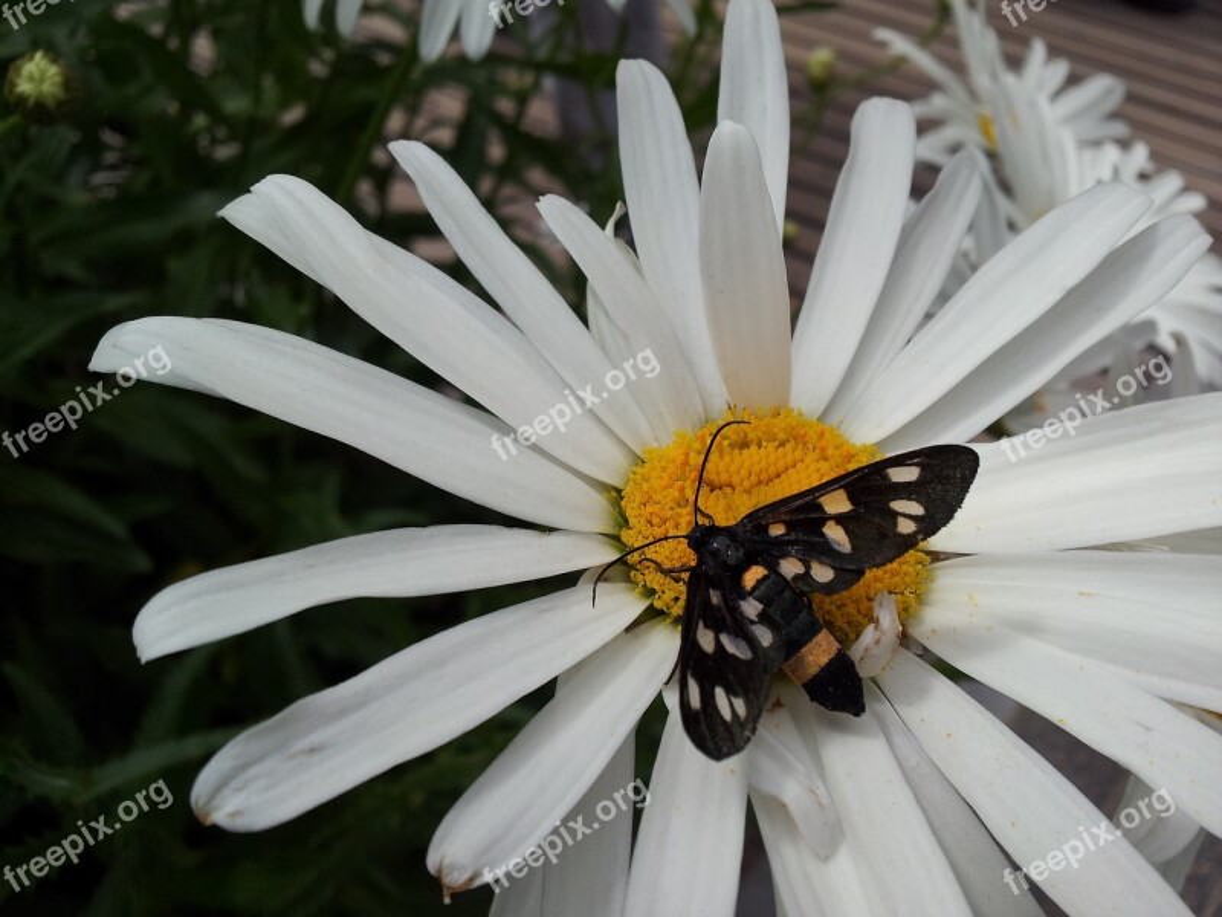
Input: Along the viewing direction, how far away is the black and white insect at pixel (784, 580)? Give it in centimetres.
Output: 12 cm
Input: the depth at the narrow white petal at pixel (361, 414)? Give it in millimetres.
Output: 117 mm
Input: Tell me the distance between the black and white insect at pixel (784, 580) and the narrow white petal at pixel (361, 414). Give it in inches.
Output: 1 in
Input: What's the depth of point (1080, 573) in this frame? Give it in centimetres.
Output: 13 cm
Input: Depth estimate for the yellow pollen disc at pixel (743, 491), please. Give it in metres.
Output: 0.13 m
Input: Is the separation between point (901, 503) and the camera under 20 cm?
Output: yes
